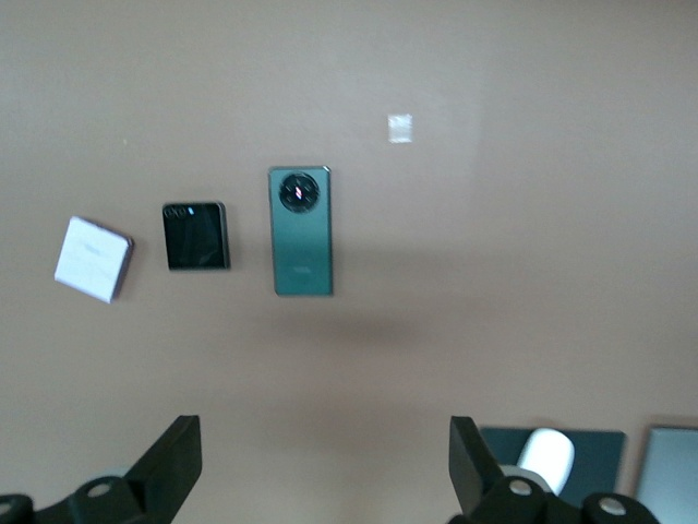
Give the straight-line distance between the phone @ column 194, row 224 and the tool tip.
15.9 inches
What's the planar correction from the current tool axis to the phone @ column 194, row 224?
left: 7.1 inches; up: 3.3 inches
